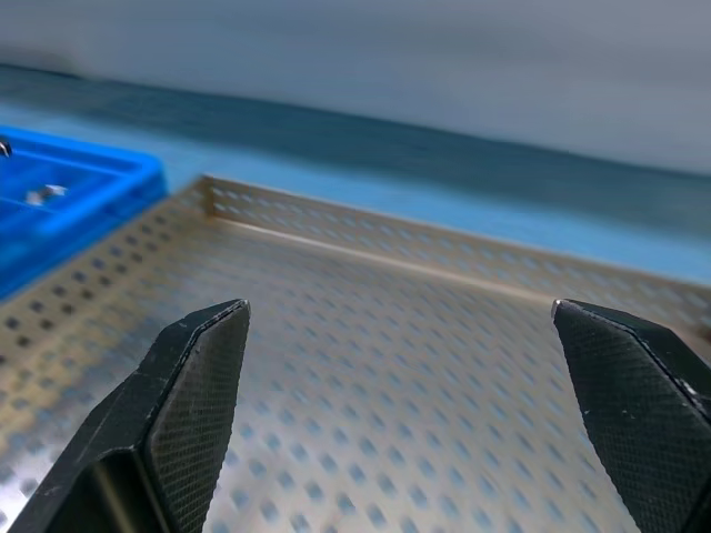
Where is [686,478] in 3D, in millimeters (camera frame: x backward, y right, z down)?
(-61, 47, 30)

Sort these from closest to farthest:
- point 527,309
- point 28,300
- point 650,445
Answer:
point 650,445 < point 28,300 < point 527,309

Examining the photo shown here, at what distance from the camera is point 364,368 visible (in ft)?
0.83

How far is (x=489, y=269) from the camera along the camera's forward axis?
12.41 inches

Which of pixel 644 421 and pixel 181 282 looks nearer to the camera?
pixel 644 421

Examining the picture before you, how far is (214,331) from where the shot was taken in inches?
3.19

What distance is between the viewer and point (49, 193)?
34.6 cm

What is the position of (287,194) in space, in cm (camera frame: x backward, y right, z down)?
(-34.6, -4.9, -5.7)

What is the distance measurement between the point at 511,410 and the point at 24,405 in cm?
25.3

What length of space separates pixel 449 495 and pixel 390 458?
0.102 feet

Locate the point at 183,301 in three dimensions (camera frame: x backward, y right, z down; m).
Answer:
(-0.290, -0.109, 0.022)

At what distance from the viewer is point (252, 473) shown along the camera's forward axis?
0.663 feet

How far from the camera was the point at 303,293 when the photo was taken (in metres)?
0.30

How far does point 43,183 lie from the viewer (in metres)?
0.36

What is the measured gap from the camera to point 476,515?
19.1 cm

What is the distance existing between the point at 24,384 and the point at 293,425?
0.481 ft

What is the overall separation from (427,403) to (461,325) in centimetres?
6.7

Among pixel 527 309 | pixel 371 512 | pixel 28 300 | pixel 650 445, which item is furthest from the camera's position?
pixel 527 309

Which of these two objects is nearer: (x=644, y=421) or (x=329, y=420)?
(x=644, y=421)

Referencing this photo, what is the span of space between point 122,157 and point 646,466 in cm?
36.9

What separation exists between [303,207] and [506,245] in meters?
0.15

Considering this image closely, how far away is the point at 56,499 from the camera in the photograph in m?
0.05
